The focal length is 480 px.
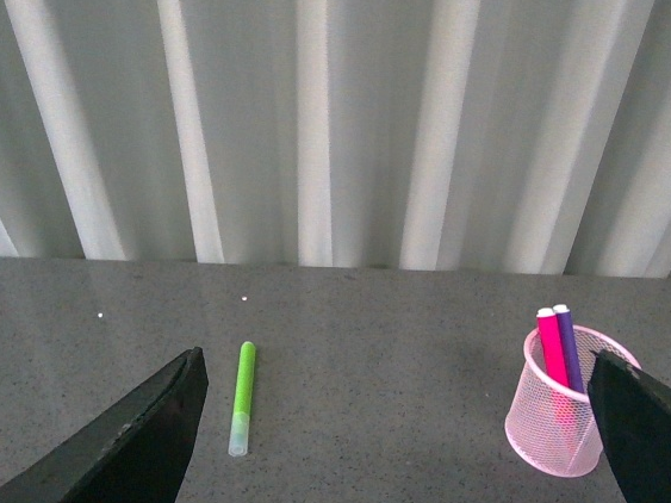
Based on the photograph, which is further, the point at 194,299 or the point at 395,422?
the point at 194,299

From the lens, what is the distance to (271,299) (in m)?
0.601

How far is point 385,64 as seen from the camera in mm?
559

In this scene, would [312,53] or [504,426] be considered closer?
[504,426]

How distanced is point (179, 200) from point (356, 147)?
261 millimetres

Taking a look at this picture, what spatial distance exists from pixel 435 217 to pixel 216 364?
0.331 metres

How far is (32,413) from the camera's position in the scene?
43.3 centimetres

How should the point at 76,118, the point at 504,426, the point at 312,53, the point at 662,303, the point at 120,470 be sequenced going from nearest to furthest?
the point at 120,470 → the point at 504,426 → the point at 312,53 → the point at 76,118 → the point at 662,303

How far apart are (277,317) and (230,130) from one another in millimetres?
234

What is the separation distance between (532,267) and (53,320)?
0.626 m

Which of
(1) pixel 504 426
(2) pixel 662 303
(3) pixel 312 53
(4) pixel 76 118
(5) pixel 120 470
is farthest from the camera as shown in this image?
(2) pixel 662 303

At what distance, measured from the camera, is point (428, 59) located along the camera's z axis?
54.4cm

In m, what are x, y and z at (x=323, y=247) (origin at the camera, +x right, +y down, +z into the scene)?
(-0.016, -0.005, 0.654)

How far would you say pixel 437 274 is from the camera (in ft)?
2.179

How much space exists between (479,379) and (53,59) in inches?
22.52

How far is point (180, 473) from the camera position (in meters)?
0.088

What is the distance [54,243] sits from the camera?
701 mm

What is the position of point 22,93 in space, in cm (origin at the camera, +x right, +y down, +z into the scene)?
(-38.2, -19.2, 59.4)

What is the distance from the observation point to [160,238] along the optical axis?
0.705m

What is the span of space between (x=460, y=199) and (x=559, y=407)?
32.9cm

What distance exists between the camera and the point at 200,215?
2.077 feet

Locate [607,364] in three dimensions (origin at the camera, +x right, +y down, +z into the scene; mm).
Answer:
(54, 22, 92)

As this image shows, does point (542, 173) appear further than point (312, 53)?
Yes
